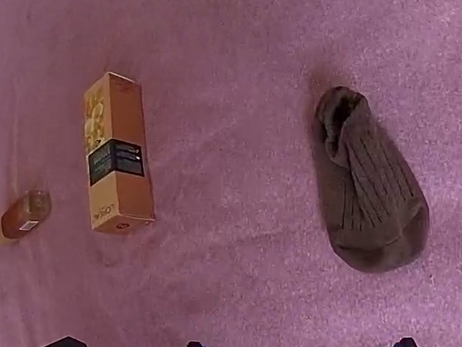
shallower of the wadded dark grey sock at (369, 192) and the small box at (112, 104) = The wadded dark grey sock.
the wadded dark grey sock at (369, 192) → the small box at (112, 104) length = 21 cm.
